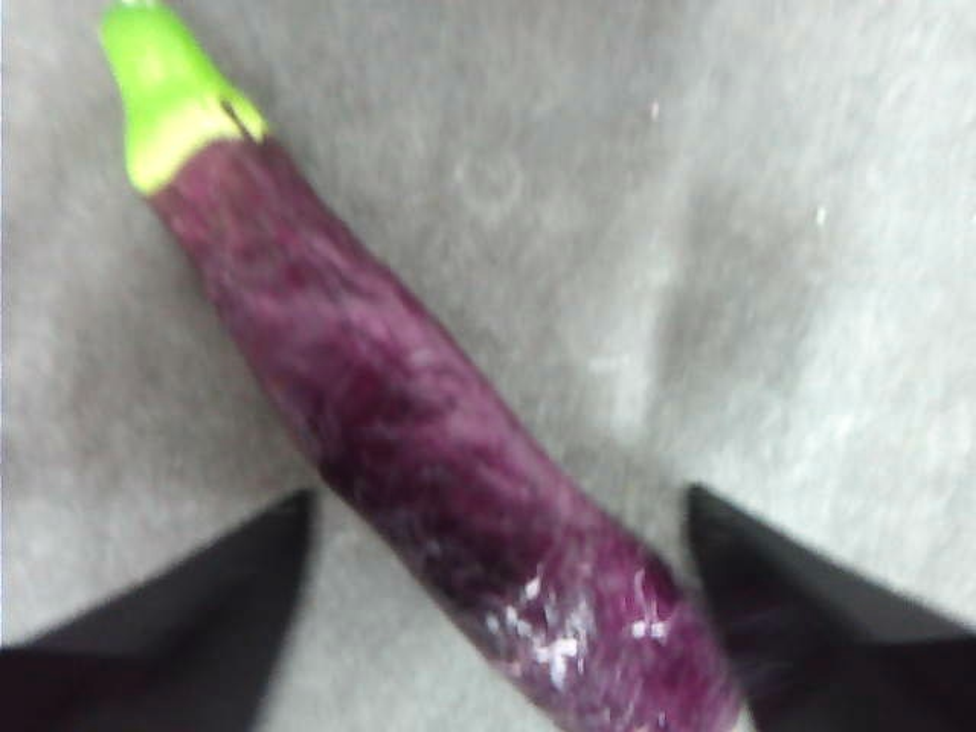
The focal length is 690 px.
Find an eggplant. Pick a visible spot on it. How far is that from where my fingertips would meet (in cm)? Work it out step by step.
Where the fingertips would meet: at (499, 506), depth: about 13.3 cm
Eggplant: at (444, 459), depth: about 11.5 cm
Forward = object depth - fingertip depth = 11.5 - 13.3 = -1.8 cm
Right of the fingertips: about -0.9 cm
Down from the fingertips: about -1.1 cm
Total distance = sqrt(forward^2 + right^2 + down^2) = sqrt((-1.8)^2 + (-0.9)^2 + (-1.1)^2) = 2.3 cm
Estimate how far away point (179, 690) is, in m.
0.09
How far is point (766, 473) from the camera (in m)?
0.17
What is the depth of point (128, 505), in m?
0.14
